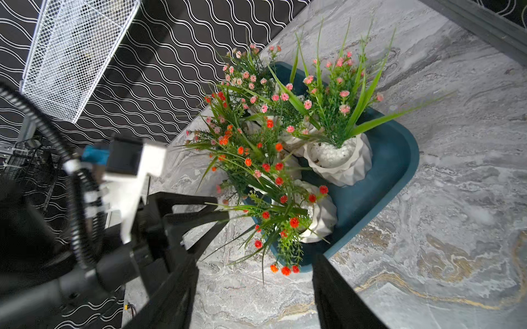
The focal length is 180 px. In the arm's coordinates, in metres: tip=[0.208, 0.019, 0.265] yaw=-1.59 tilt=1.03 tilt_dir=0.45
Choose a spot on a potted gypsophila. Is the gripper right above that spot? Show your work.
Potted gypsophila: pixel (295, 211)
Going straight down, the gripper lands at: (357, 253)
Gap right in the picture ≈ -0.039 m
Gap up in the picture ≈ 0.046 m
Picture right, in the arm's axes = (cos(yaw), sin(yaw)) = (cos(-1.59), sin(-1.59)) = (-0.019, -1.000)
Picture up, in the arm's axes = (-sin(yaw), cos(yaw)) = (1.000, -0.019)
Move = gap right × picture right + gap up × picture up = -0.039 × (-0.019, -1.000) + 0.046 × (1.000, -0.019) = (0.047, 0.038) m
Target = tip + move = (0.208, 0.019) + (0.047, 0.038) = (0.255, 0.057) m
Length of the move = √(0.047² + 0.038²) = 0.060 m
Lined up (within 0.02 m)? 0.060 ≥ 0.02, so no
